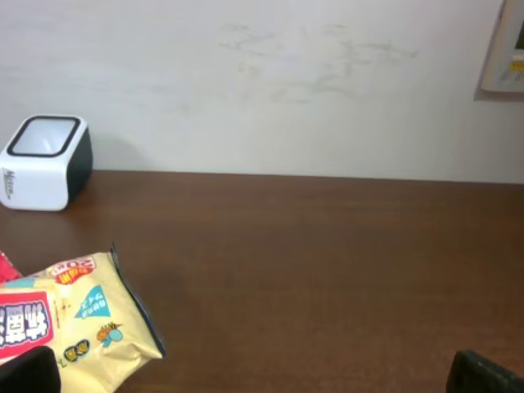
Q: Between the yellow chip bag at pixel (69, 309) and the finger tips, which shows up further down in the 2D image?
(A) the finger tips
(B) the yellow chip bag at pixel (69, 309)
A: A
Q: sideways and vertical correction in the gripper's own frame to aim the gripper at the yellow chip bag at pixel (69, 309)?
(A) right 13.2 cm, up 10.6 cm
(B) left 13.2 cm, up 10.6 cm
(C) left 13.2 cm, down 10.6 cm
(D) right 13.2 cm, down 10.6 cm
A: C
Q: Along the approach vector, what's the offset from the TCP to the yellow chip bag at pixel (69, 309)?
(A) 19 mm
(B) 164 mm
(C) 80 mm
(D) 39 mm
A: B
